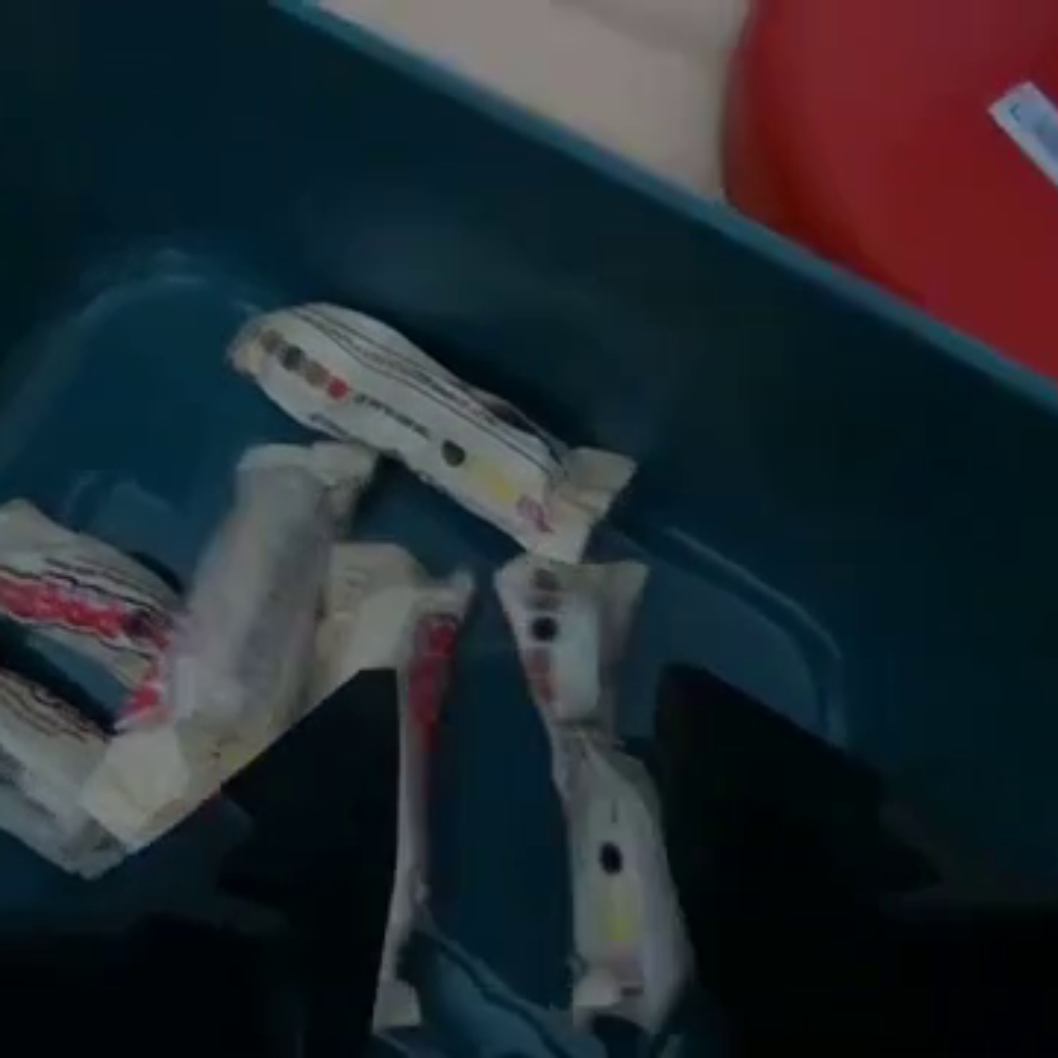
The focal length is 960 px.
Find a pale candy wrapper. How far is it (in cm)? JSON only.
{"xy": [39, 574], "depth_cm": 17.0}
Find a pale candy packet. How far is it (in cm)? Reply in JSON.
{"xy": [568, 603], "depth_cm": 16.2}
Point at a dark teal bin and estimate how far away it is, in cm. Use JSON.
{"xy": [130, 171], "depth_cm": 17.6}
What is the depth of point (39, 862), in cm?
17.6
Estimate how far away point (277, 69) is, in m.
0.128
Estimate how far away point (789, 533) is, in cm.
15.2
